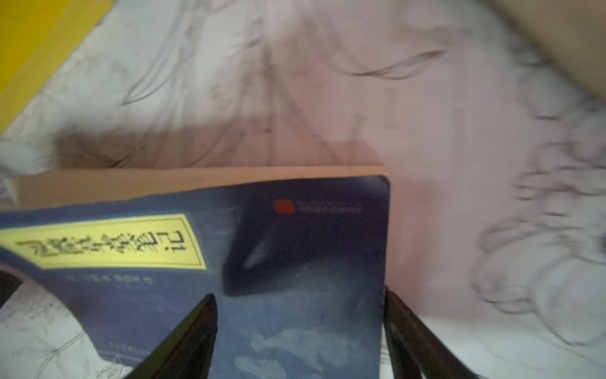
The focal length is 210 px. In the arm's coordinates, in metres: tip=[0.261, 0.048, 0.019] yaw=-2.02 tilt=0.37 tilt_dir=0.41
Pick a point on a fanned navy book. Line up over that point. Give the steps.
Fanned navy book: at (131, 271)
Spot straight below the gripper: (295, 306)
Gap right in the picture: about -0.079 m
Gap up in the picture: about 0.010 m
Picture right, in the arm's axes = (cos(yaw), sin(yaw)) = (cos(-2.02), sin(-2.02)) = (-0.434, -0.901)
Picture up, in the arm's axes = (-sin(yaw), cos(yaw)) = (0.901, -0.434)
Move = gap right * picture right + gap up * picture up = -0.079 * (-0.434, -0.901) + 0.010 * (0.901, -0.434) = (0.043, 0.067) m
Goal = tip + move = (0.261, 0.048) + (0.043, 0.067) = (0.304, 0.115) m
Distance to move = sqrt(0.043^2 + 0.067^2) = 0.080 m
Lined up already (within 0.02 m)? 0.080 >= 0.02, so no
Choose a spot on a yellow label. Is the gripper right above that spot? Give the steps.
Yellow label: at (148, 241)
Spot straight below the gripper: (295, 306)
Gap right in the picture: about -0.060 m
Gap up in the picture: about 0.029 m
Picture right, in the arm's axes = (cos(yaw), sin(yaw)) = (cos(-2.02), sin(-2.02)) = (-0.434, -0.901)
Picture up, in the arm's axes = (-sin(yaw), cos(yaw)) = (0.901, -0.434)
Move = gap right * picture right + gap up * picture up = -0.060 * (-0.434, -0.901) + 0.029 * (0.901, -0.434) = (0.052, 0.041) m
Goal = tip + move = (0.261, 0.048) + (0.052, 0.041) = (0.313, 0.089) m
Distance to move = sqrt(0.052^2 + 0.041^2) = 0.066 m
Lined up (within 0.02 m)? 0.066 >= 0.02, so no
